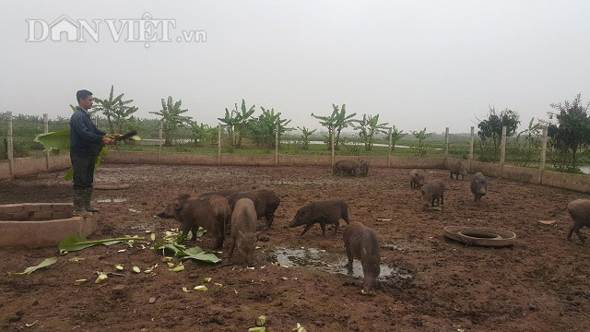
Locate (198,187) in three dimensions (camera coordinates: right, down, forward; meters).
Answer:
(-3.47, 0.78, 13.61)

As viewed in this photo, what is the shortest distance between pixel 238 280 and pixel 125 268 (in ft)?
5.88

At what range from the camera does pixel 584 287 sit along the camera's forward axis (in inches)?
215

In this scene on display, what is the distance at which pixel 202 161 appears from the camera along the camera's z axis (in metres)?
21.9

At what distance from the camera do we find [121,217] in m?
8.81

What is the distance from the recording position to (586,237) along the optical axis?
26.4 ft

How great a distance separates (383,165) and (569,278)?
57.6 feet

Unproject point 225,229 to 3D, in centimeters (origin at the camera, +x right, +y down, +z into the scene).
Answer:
(-133, 121, 722)

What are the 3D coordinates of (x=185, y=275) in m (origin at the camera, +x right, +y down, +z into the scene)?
(-1.59, 1.59, 5.50)

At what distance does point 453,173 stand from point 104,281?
670 inches

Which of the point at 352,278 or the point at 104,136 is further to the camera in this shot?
the point at 104,136

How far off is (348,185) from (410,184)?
248 cm

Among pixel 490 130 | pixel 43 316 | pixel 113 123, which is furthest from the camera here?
pixel 113 123

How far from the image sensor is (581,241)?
25.3 ft

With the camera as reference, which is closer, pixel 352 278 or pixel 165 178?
pixel 352 278

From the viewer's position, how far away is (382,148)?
34250 mm

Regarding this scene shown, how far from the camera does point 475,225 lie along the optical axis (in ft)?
29.8

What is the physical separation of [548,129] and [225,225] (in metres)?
16.8

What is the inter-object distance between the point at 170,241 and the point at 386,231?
4.52m

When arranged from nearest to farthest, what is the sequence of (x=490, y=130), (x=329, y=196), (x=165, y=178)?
(x=329, y=196) → (x=165, y=178) → (x=490, y=130)

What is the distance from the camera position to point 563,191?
46.7ft

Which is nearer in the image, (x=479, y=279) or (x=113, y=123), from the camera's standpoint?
(x=479, y=279)

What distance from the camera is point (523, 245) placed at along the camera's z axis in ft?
24.3
